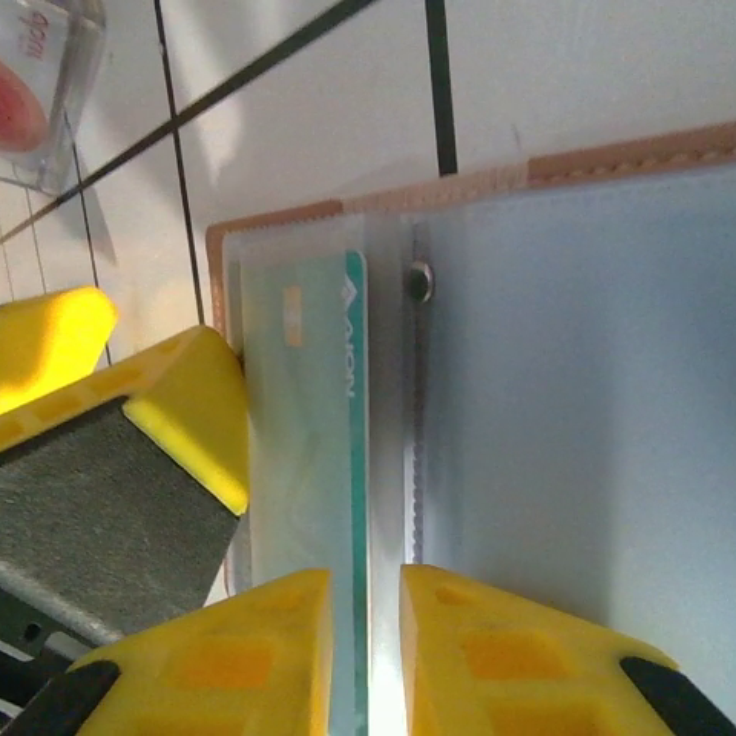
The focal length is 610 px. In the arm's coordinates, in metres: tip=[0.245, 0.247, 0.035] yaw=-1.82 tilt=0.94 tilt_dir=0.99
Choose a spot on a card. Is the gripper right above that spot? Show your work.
Card: pixel (307, 416)
Where the gripper would land: (443, 561)
Gap right in the image ≈ -0.026 m
Gap up in the image ≈ 0.022 m
Image right, in the arm's axes = (cos(yaw), sin(yaw)) = (cos(-1.82), sin(-1.82)) = (-0.247, -0.969)
Image up, in the arm's axes = (-sin(yaw), cos(yaw)) = (0.969, -0.247)
Move = gap right × image right + gap up × image up = -0.026 × (-0.247, -0.969) + 0.022 × (0.969, -0.247) = (0.028, 0.020) m
Target = tip + move = (0.245, 0.247) + (0.028, 0.020) = (0.273, 0.267) m
Length of the move = √(0.028² + 0.020²) = 0.034 m
Lined up (within 0.02 m)? 0.034 ≥ 0.02, so no
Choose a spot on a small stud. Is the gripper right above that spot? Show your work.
Small stud: pixel (420, 279)
Where the gripper would land: (443, 561)
Gap right in the image ≈ -0.005 m
Gap up in the image ≈ 0.047 m
Image right, in the arm's axes = (cos(yaw), sin(yaw)) = (cos(-1.82), sin(-1.82)) = (-0.247, -0.969)
Image up, in the arm's axes = (-sin(yaw), cos(yaw)) = (0.969, -0.247)
Move = gap right × image right + gap up × image up = -0.005 × (-0.247, -0.969) + 0.047 × (0.969, -0.247) = (0.047, -0.007) m
Target = tip + move = (0.245, 0.247) + (0.047, -0.007) = (0.292, 0.240) m
Length of the move = √(0.047² + (-0.007)²) = 0.048 m
Lined up (within 0.02 m)? 0.048 ≥ 0.02, so no
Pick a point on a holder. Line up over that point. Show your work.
Holder: pixel (627, 385)
Where the gripper would land: (443, 561)
Gap right in the image ≈ 0.030 m
Gap up in the image ≈ 0.036 m
Image right, in the arm's axes = (cos(yaw), sin(yaw)) = (cos(-1.82), sin(-1.82)) = (-0.247, -0.969)
Image up, in the arm's axes = (-sin(yaw), cos(yaw)) = (0.969, -0.247)
Move = gap right × image right + gap up × image up = 0.030 × (-0.247, -0.969) + 0.036 × (0.969, -0.247) = (0.027, -0.038) m
Target = tip + move = (0.245, 0.247) + (0.027, -0.038) = (0.272, 0.209) m
Length of the move = √(0.027² + (-0.038)²) = 0.047 m
Lined up already (within 0.02 m)? 0.047 ≥ 0.02, so no
